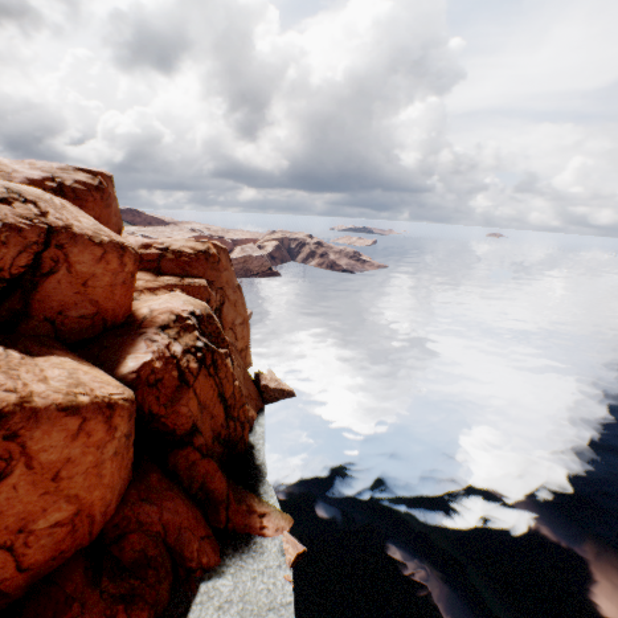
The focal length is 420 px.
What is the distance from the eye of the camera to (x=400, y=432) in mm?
51772

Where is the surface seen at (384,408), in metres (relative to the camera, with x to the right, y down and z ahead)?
(9.75, 13.02, 57.16)

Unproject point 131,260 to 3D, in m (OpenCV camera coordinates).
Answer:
(-16.31, -4.48, 37.70)

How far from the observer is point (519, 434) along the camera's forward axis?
53426mm

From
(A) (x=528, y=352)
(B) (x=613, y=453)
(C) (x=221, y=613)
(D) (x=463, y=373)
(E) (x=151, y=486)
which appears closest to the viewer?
(C) (x=221, y=613)

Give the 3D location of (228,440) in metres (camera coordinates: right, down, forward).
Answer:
(-8.12, 12.96, 42.19)

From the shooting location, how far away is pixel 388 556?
3412 centimetres

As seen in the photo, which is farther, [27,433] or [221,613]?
[221,613]

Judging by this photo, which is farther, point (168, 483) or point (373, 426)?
point (373, 426)

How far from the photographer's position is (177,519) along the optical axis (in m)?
29.5

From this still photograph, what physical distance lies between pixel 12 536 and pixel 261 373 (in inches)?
1536

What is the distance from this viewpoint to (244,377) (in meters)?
54.1

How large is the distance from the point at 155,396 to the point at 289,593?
16.8 metres

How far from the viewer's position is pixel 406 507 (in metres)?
39.5

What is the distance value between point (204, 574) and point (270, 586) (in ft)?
15.5

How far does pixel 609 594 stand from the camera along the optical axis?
32831 millimetres

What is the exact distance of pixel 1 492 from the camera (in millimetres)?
21930

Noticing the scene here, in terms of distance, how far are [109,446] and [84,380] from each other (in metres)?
4.48

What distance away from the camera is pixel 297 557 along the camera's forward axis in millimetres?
32859

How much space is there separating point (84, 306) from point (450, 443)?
136 feet

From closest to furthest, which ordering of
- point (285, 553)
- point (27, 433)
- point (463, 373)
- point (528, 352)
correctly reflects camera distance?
point (27, 433) < point (285, 553) < point (463, 373) < point (528, 352)

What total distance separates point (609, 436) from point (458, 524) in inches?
1155

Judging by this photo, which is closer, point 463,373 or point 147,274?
point 147,274
